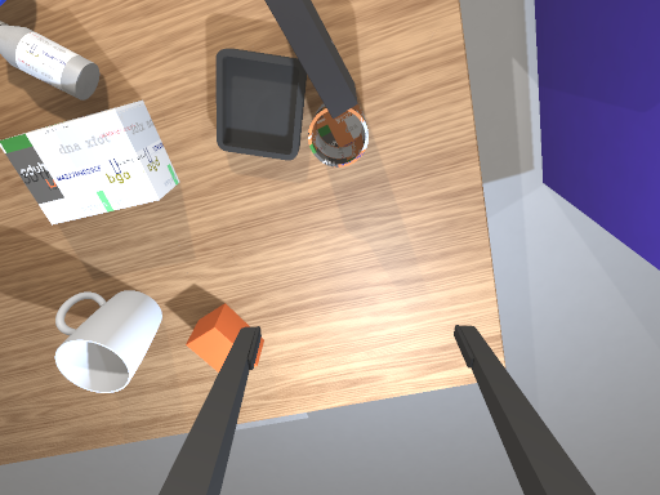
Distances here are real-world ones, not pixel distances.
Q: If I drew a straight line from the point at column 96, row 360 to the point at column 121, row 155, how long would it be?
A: roughly 320 mm
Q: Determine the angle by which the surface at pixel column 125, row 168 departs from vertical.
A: roughly 90°
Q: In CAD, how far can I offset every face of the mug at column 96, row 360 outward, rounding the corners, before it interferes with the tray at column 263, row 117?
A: roughly 275 mm
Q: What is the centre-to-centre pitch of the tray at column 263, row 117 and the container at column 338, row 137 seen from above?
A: roughly 92 mm
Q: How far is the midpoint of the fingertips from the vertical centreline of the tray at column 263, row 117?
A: roughly 109 mm
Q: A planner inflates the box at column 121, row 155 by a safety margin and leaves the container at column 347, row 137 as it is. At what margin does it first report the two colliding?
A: roughly 187 mm
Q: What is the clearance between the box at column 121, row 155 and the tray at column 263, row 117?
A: roughly 75 mm
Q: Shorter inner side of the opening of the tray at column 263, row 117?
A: roughly 81 mm
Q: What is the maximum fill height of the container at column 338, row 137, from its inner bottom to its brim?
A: roughly 67 mm
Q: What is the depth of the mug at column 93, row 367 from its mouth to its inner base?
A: roughly 115 mm
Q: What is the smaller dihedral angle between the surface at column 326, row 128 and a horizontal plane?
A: roughly 1°
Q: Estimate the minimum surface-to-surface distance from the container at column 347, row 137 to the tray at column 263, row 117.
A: roughly 13 mm
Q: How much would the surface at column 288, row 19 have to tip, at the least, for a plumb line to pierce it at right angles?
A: roughly 0°
